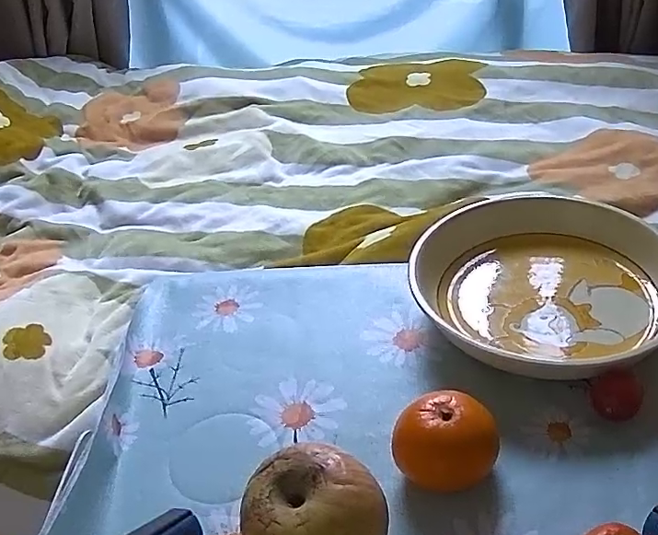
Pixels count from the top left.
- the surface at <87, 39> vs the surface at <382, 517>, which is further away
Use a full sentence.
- Of the surface at <87, 39> and the surface at <382, 517>, the one sitting further away is the surface at <87, 39>.
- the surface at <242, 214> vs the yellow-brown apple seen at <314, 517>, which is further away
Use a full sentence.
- Of the surface at <242, 214> and the yellow-brown apple seen at <314, 517>, the one sitting further away is the surface at <242, 214>.
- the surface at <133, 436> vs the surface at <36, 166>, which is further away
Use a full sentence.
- Of the surface at <133, 436> and the surface at <36, 166>, the one sitting further away is the surface at <36, 166>.
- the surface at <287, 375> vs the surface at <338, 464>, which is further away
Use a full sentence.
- Of the surface at <287, 375> and the surface at <338, 464>, the one sitting further away is the surface at <287, 375>.
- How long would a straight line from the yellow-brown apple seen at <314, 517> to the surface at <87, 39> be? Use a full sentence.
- Between the yellow-brown apple seen at <314, 517> and the surface at <87, 39>, the distance is 168.5 centimeters.
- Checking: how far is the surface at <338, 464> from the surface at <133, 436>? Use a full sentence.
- The surface at <338, 464> and the surface at <133, 436> sit about 17.9 centimeters from each other.
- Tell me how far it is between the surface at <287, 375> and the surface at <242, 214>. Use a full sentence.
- As the crow flies, the surface at <287, 375> to the surface at <242, 214> is 59.6 centimeters.
